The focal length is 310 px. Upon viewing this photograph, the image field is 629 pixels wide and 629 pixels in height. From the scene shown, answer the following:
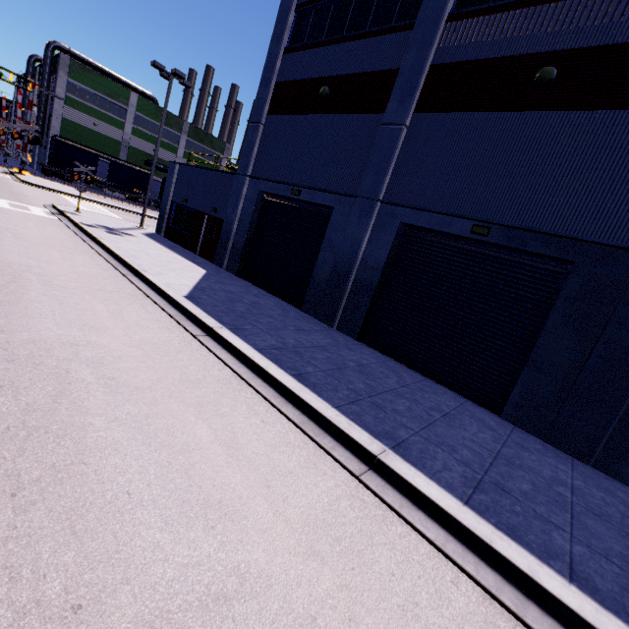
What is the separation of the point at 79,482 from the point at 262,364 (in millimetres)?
3817

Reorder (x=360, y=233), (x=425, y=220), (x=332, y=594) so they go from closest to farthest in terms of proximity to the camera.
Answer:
1. (x=332, y=594)
2. (x=425, y=220)
3. (x=360, y=233)

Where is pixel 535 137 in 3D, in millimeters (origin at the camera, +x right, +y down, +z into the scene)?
(5876, -4724, 8375)

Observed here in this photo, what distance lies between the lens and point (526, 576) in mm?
3621

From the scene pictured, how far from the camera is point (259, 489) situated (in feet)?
12.7

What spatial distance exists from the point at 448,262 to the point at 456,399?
4.19 metres

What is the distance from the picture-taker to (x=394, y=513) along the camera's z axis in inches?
167

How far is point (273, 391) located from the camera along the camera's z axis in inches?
245

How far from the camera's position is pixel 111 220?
20906 millimetres

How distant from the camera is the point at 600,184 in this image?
24.6ft

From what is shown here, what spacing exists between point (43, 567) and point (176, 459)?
4.96 feet

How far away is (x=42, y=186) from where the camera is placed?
2795 cm

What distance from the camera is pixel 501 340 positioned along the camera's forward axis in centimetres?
895

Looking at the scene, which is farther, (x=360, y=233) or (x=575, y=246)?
(x=360, y=233)

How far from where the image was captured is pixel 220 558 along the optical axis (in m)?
2.96

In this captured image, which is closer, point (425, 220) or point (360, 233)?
point (425, 220)

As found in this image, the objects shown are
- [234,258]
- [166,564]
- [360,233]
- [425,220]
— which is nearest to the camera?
[166,564]

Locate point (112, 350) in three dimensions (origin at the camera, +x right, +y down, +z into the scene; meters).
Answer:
(-3.77, 0.67, 5.88)

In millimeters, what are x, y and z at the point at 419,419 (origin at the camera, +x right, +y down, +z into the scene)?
(2232, 2232, 6707)

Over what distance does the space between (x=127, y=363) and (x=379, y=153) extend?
10.2 metres

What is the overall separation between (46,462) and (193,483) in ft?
4.94

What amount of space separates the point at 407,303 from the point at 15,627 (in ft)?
34.1

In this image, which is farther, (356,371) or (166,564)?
(356,371)
